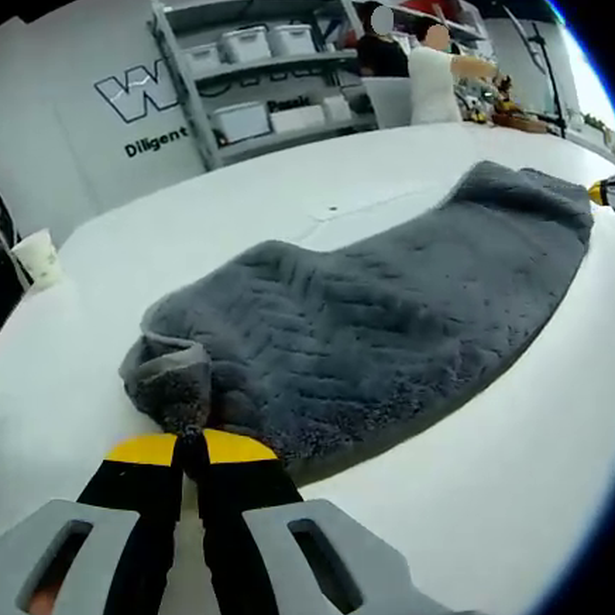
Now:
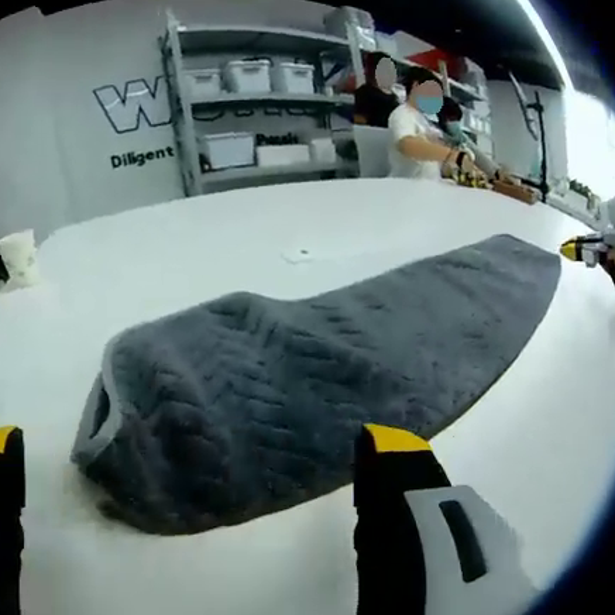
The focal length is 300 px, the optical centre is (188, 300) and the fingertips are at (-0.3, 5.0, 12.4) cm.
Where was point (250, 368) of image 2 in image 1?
[290, 321]
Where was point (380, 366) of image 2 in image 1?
[428, 308]
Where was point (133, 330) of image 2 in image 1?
[170, 297]
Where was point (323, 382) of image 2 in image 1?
[369, 330]
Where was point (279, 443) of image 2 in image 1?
[325, 394]
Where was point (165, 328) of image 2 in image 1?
[201, 289]
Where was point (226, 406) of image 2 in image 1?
[267, 361]
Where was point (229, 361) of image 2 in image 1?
[268, 316]
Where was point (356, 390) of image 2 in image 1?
[404, 335]
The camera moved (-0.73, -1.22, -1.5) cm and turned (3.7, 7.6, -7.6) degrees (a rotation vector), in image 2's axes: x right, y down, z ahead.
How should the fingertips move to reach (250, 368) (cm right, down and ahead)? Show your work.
Same point in image 1: (290, 321)
Lens distortion: too large to triangulate
Depth by eye ≈ 19.4 cm
Right of the camera ≈ 4.2 cm
Down from the camera ≈ 4.6 cm
Offset = (right, down, depth) − fingertips = (4.2, 4.6, 19.4) − (-0.3, 5.0, 12.4) = (4.5, -0.4, 7.0) cm
Would closing now pinch that exact spot? no
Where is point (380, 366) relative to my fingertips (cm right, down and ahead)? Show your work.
Same point in image 1: (428, 308)
Lens distortion: too large to triangulate
Depth by eye ≈ 16.7 cm
Right of the camera ≈ 12.8 cm
Down from the camera ≈ 4.4 cm
Offset = (right, down, depth) − fingertips = (12.8, 4.4, 16.7) − (-0.3, 5.0, 12.4) = (13.1, -0.6, 4.3) cm
Would closing now pinch that exact spot? no
